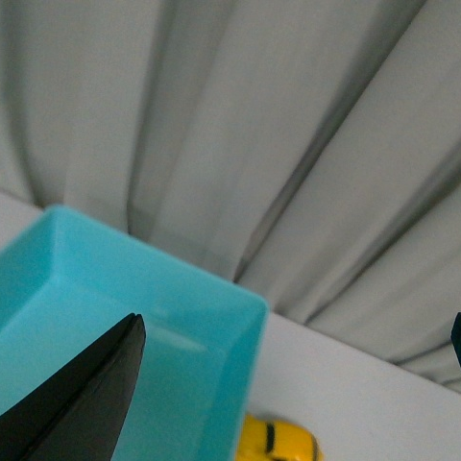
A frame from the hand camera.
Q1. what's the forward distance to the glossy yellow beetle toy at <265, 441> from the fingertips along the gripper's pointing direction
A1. 14.3 cm

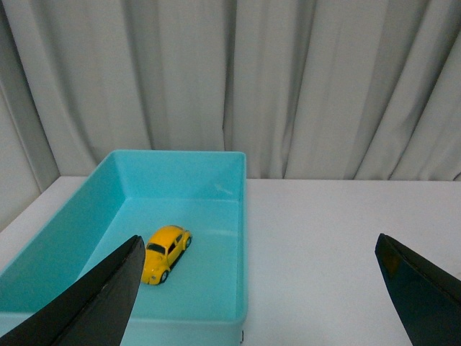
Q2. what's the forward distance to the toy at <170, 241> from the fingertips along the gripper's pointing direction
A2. 20.5 cm

